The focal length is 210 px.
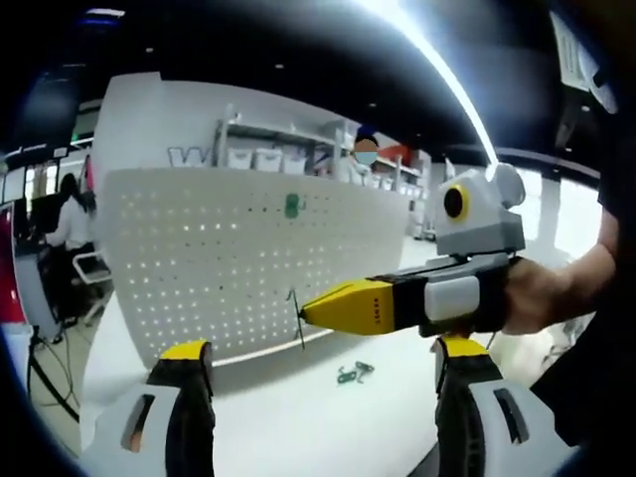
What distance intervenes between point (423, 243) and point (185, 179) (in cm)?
200.2

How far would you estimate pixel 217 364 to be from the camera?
34.4 centimetres

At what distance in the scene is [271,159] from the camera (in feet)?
7.03

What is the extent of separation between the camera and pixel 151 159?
180.6 cm

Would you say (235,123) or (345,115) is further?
(345,115)

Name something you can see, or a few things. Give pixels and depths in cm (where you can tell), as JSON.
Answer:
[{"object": "upright perforated mounting plate", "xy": [229, 258], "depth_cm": 32.1}, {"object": "thin hook assembly", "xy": [298, 316]}, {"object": "green hook", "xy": [292, 206], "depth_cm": 36.9}, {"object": "small spare hook", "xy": [352, 374], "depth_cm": 36.3}]

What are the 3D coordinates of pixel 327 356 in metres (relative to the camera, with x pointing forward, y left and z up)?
(0.429, -0.013, -0.255)

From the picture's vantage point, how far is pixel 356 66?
6.333ft

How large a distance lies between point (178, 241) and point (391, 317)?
30.0 cm

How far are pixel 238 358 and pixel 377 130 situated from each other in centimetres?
448.6

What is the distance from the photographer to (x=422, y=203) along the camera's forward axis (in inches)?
175.99

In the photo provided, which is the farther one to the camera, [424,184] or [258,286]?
[424,184]

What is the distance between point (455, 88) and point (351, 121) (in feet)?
7.16

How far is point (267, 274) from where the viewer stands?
0.37 meters

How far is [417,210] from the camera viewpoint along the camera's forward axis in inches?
172.20

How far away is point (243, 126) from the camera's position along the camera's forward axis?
6.382 ft

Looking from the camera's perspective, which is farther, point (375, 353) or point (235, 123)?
point (235, 123)

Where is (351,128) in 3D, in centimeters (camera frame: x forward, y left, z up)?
(310.3, -49.2, 189.0)
